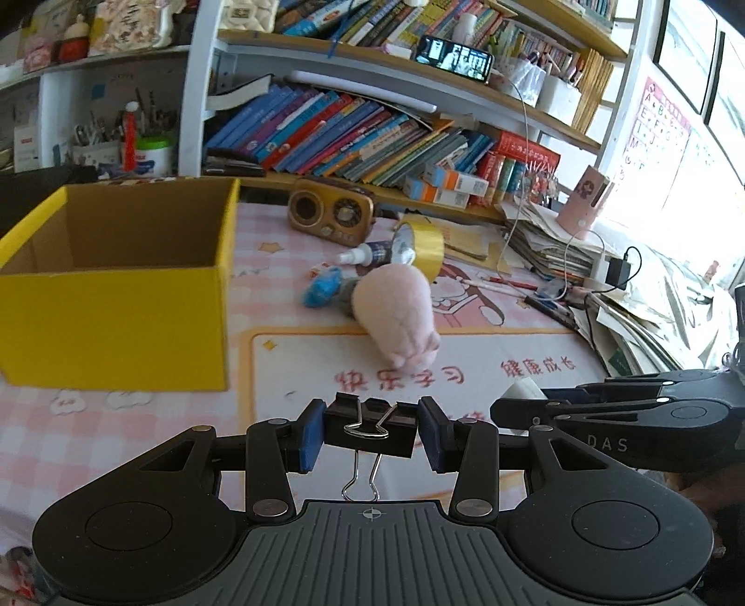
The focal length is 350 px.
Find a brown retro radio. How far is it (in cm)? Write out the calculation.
Position in the image: (331, 212)
Edge pixels: (321, 238), (340, 183)
Apparent size = √((340 − 321)² + (238 − 183)²) = 58 px
Actual size ≈ 9.1 cm
Distance from the camera = focal length × actual size / apparent size = 350 × 9.1 / 58 = 54.9 cm
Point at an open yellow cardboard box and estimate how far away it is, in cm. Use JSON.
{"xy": [112, 308], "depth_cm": 19.1}
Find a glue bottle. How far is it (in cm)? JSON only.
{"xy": [373, 254], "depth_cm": 49.1}
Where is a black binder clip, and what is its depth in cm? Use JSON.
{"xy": [370, 429], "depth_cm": 13.1}
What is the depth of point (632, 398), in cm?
16.8
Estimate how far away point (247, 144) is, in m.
0.616
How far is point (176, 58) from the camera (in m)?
0.574
